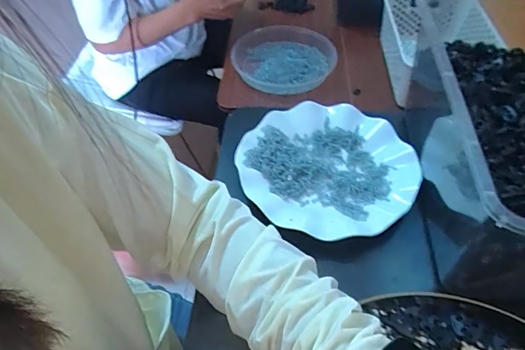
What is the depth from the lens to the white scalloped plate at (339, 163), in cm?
42.8
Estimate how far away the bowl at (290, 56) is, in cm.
91.6
